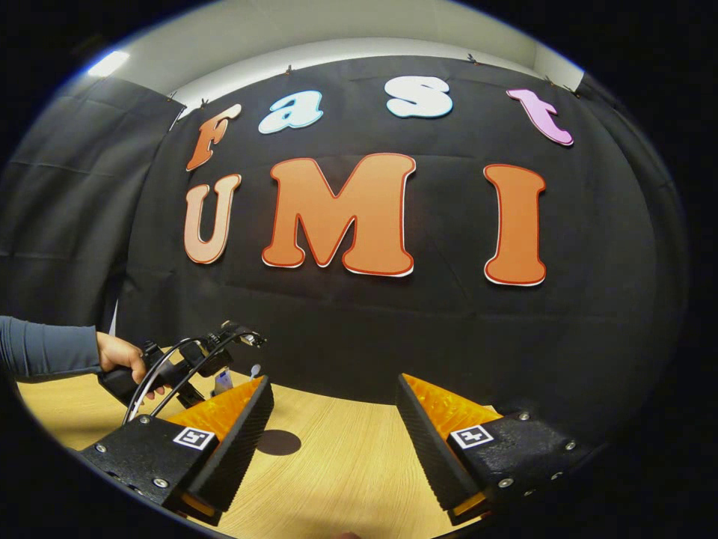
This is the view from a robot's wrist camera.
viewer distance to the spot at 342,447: 32 cm.
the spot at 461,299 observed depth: 44 cm.
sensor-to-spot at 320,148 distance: 51 cm.
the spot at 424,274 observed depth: 46 cm.
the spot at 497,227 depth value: 42 cm.
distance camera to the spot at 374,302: 49 cm.
